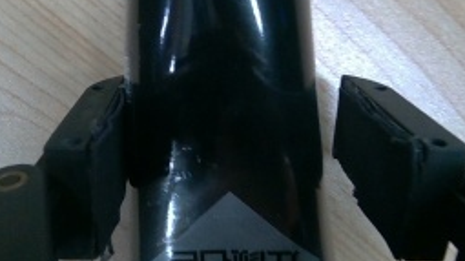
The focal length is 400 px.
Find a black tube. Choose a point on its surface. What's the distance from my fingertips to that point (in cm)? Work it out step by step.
Where the fingertips would meet: at (231, 104), depth ≈ 11.2 cm
Black tube: at (225, 141), depth ≈ 7.2 cm
Ahead = object depth - fingertip depth = 7.2 - 11.2 = -4.0 cm
Right of the fingertips ≈ -0.4 cm
Down from the fingertips ≈ 0.4 cm
Total distance = sqrt(ahead^2 + right^2 + down^2) = sqrt((-4.0)^2 + (-0.4)^2 + 0.4^2) = 4.0 cm
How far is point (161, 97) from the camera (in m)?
0.074
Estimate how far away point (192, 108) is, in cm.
7.2
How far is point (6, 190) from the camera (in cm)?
6.3
